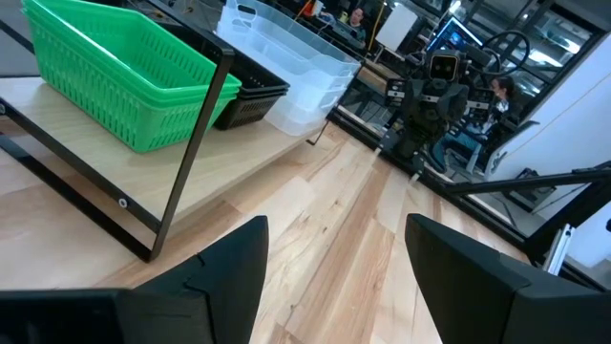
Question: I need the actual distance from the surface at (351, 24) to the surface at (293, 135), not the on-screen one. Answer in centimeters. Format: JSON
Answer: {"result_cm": 527.5}

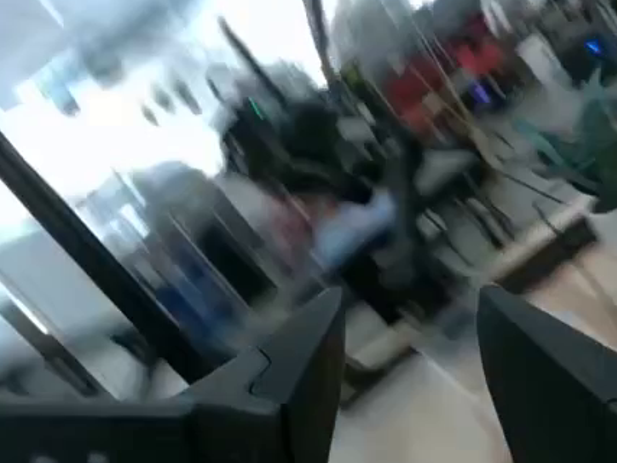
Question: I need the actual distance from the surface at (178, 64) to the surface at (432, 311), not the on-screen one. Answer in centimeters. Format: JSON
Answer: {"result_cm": 298.4}

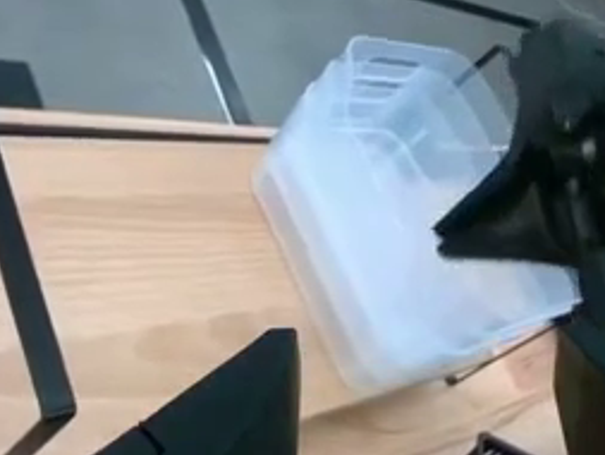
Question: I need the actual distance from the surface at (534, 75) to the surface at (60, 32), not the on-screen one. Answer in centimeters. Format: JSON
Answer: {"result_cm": 161.8}

